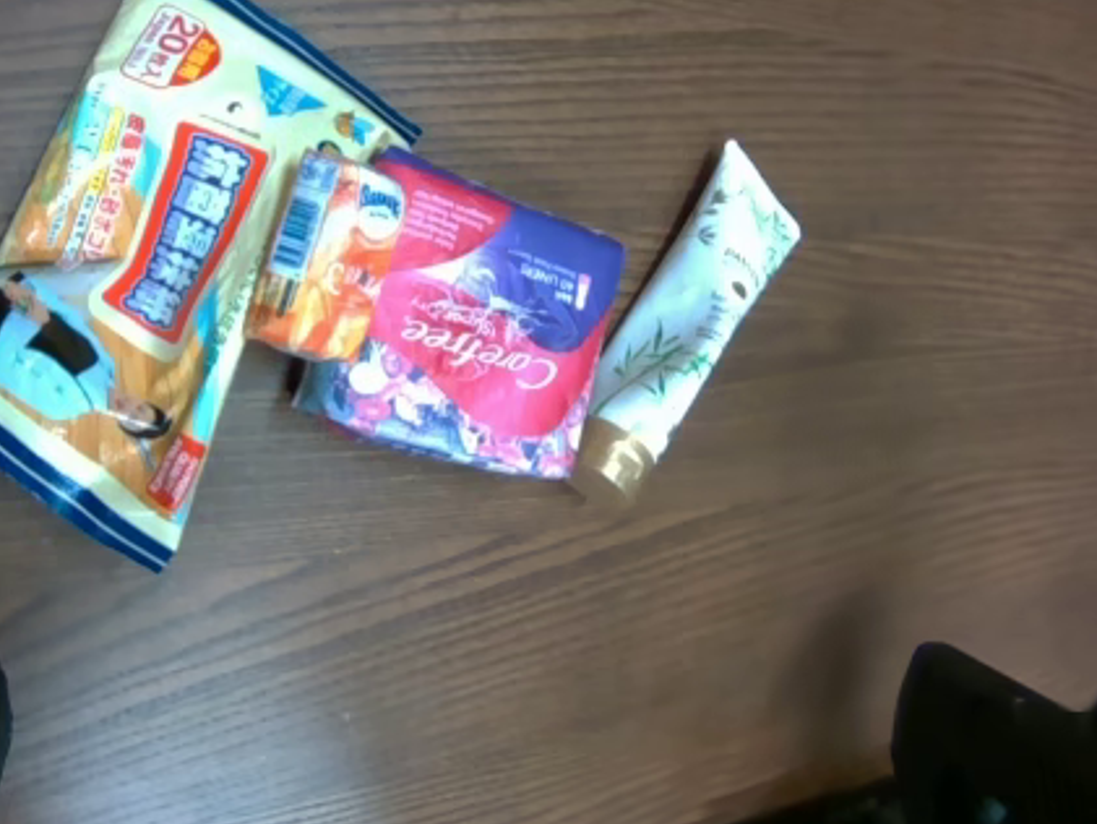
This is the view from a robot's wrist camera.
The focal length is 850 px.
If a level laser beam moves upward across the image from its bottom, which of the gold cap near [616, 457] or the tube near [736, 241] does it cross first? The gold cap.
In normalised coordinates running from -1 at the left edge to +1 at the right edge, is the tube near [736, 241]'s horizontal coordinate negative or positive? Positive.
